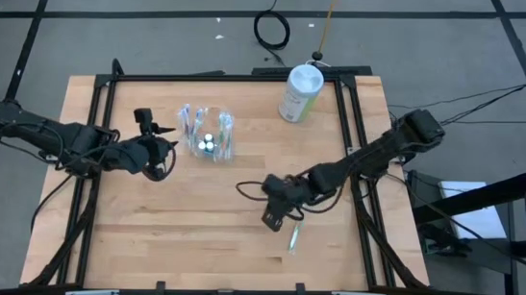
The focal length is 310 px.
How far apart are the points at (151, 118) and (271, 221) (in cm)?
39.8
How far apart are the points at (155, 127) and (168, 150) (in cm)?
7.6
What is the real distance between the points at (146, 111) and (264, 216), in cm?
39.9
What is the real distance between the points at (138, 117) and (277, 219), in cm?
43.8
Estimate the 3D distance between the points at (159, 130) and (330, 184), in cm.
42.4
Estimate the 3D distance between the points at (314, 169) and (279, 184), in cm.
13.2
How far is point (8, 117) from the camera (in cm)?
65.3
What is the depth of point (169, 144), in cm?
80.8
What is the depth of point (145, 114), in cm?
71.9
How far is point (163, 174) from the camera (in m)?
0.763
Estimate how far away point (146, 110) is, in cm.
71.9
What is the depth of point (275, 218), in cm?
79.5
